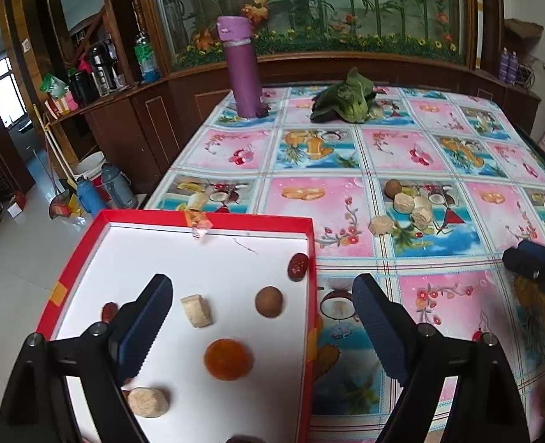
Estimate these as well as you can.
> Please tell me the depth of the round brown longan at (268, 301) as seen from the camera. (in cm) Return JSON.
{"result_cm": 19.4}
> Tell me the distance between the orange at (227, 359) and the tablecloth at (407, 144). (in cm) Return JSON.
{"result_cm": 40.1}
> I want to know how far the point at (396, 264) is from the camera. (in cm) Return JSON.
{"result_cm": 22.7}
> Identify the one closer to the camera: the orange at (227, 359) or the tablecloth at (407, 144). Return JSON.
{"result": "orange"}
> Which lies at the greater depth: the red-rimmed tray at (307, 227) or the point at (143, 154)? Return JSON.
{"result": "point at (143, 154)"}
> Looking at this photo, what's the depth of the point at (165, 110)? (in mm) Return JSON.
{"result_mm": 1275}
